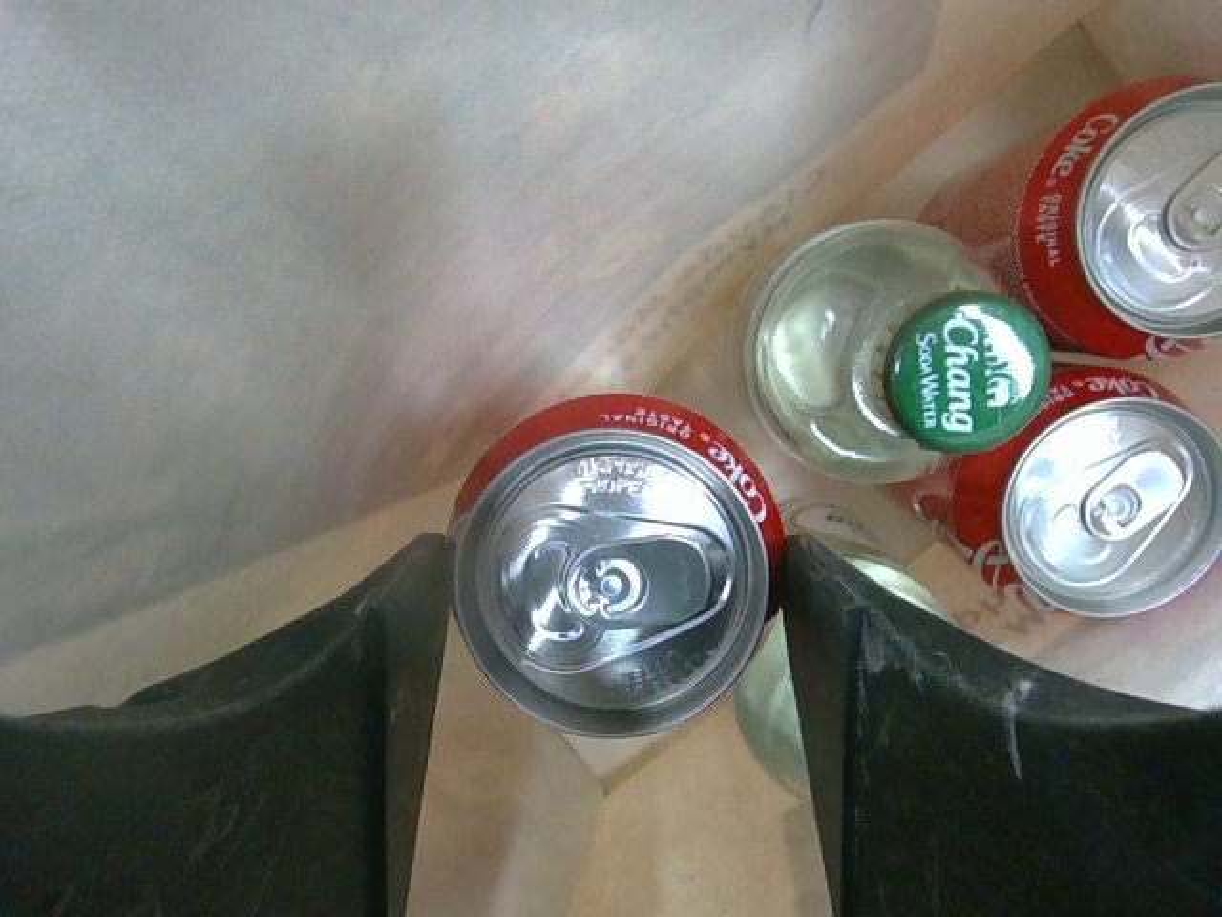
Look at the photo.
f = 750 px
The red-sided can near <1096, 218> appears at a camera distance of 16.9cm.
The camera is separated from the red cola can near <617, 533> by 12.8cm.
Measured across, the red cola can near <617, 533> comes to 5.6cm.
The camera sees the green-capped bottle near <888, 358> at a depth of 12.5cm.
